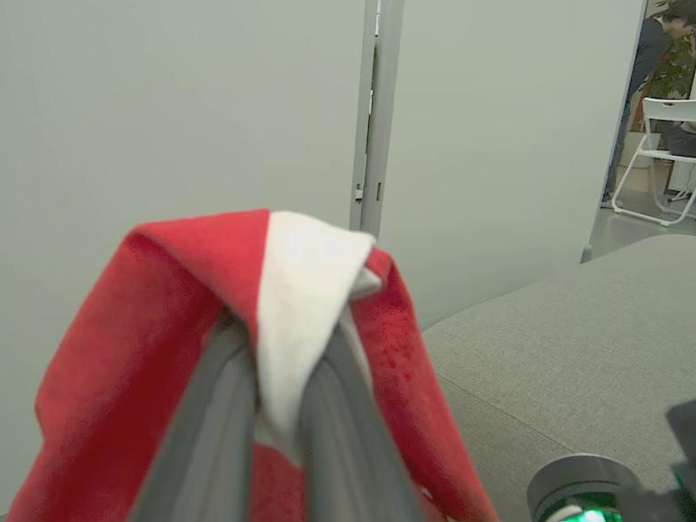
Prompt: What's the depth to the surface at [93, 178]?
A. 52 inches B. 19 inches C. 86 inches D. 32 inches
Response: B

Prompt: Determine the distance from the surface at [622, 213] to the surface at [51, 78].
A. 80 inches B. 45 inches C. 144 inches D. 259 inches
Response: C

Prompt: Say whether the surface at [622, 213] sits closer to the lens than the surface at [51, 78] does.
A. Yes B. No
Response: B

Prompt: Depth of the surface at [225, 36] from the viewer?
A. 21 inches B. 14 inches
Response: A

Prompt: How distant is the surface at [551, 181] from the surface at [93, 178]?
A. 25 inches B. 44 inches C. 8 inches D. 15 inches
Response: B

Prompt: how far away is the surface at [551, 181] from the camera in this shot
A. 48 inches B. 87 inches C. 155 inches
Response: A

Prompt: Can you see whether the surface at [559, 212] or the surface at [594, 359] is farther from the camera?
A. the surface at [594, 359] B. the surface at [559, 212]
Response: B

